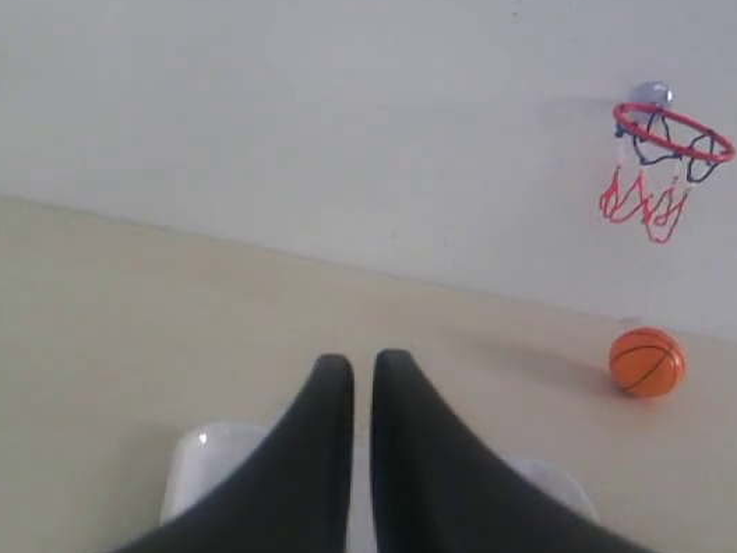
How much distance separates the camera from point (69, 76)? Close to 62.6 cm.
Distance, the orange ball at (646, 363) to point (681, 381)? I'd say 8.2 cm.
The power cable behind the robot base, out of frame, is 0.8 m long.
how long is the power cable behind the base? 0.8 m
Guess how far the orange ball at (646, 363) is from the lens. I'd say 58.5 cm.
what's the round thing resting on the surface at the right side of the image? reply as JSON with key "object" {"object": "basketball"}
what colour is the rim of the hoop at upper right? pinkish red
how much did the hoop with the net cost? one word unknown
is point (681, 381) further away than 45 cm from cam yes
